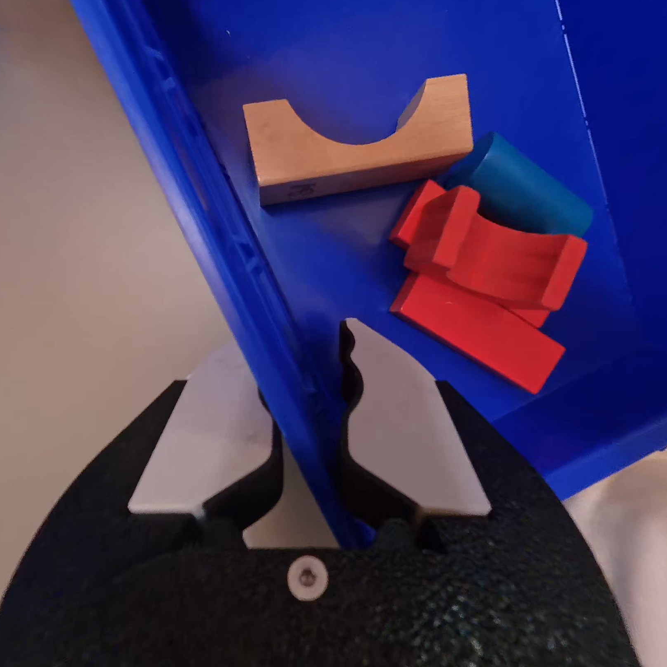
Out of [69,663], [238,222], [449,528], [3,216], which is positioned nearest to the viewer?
[69,663]

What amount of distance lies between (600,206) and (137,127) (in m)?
0.223

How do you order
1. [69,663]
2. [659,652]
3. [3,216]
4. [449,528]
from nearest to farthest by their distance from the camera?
[69,663] → [449,528] → [3,216] → [659,652]

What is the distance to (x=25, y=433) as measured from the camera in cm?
14.7

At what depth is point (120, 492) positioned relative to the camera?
0.197 feet

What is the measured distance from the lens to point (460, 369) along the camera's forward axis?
7.34 inches

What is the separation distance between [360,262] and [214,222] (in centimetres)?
10.3

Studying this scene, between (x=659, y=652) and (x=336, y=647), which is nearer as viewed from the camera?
(x=336, y=647)

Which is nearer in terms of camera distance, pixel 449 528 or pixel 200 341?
pixel 449 528

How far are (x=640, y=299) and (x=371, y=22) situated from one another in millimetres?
200

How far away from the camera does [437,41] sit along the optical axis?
0.165 m

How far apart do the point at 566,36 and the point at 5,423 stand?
0.329m

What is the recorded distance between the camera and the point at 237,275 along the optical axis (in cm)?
7.5

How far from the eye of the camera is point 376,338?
113mm

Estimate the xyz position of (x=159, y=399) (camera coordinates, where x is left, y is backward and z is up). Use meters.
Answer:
(0.046, -0.083, -0.017)

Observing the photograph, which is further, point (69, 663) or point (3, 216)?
point (3, 216)

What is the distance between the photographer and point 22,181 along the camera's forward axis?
0.139 meters

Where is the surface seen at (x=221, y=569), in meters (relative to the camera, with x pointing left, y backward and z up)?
(0.017, -0.047, -0.036)

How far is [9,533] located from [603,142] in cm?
35.8

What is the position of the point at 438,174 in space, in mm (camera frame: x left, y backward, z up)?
(-49, -164, 74)

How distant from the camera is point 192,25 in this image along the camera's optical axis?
0.466ft

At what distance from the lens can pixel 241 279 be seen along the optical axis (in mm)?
78
